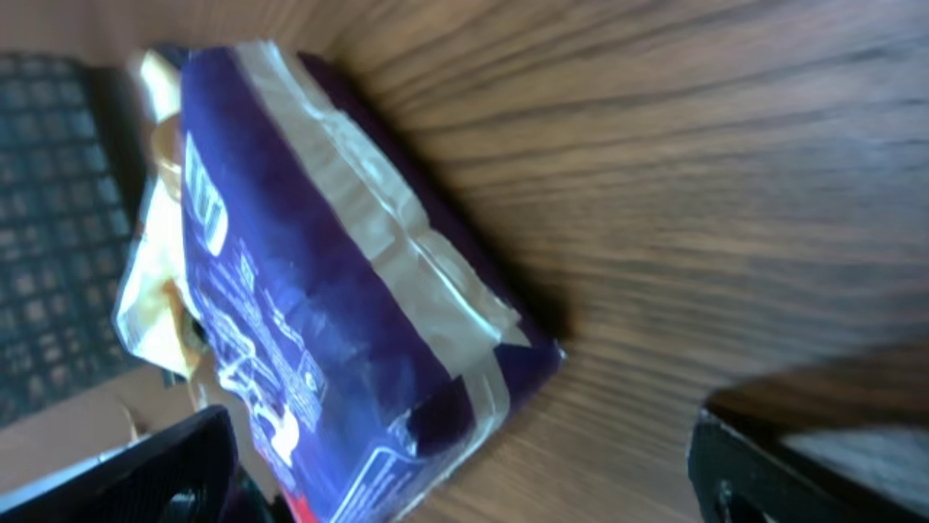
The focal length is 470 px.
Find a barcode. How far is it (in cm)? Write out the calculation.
Location: (205, 196)
Edges: (185, 144), (222, 245)
Apparent size = √((222 − 185)² + (245 − 144)²) = 108 px
Actual size ≈ 2.8 cm
Distance from the camera = focal length × actual size ÷ apparent size = 470 × 2.8 ÷ 108 = 12.2 cm
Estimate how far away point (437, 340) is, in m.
0.10
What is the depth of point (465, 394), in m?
0.10
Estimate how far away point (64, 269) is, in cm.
47.8
